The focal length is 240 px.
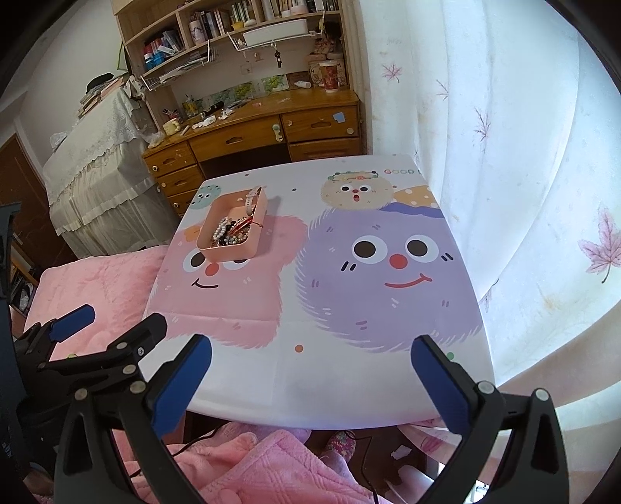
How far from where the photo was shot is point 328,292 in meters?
0.394

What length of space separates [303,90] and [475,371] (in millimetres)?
1439

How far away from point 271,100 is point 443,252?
1131 mm

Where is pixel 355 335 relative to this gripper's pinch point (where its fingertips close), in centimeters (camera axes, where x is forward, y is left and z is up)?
(21.3, -6.5, -6.7)

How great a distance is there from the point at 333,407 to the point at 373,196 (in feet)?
1.441

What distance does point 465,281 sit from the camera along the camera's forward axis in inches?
14.08

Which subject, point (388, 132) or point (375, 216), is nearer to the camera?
point (375, 216)

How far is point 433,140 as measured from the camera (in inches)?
16.51

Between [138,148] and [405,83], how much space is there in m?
1.438

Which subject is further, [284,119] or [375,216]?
[284,119]

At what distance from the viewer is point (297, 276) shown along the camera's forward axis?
0.423 m

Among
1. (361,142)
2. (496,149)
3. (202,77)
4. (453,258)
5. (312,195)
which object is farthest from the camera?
(202,77)

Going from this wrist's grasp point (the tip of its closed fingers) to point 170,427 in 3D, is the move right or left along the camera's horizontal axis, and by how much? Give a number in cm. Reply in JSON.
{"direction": "left", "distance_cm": 5.4}

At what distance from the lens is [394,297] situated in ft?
1.207

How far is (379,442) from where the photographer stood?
715 mm

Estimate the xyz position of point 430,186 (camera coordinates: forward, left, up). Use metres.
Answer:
(0.509, -0.293, 0.197)

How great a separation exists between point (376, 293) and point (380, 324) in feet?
0.179

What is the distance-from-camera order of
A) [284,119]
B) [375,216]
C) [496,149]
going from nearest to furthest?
[496,149], [375,216], [284,119]

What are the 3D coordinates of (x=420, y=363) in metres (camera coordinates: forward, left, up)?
(0.099, -0.052, -0.046)

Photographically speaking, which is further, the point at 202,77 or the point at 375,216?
the point at 202,77

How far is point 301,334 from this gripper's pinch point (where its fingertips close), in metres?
0.239

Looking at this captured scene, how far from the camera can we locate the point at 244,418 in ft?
0.949

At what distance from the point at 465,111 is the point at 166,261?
689mm

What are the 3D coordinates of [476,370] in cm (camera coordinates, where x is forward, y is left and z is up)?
(26.9, -24.9, -15.6)

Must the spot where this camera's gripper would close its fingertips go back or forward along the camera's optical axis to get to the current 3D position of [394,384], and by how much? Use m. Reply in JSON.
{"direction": "forward", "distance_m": 0.160}

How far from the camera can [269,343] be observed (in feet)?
1.169

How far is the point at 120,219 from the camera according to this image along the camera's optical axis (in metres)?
1.234
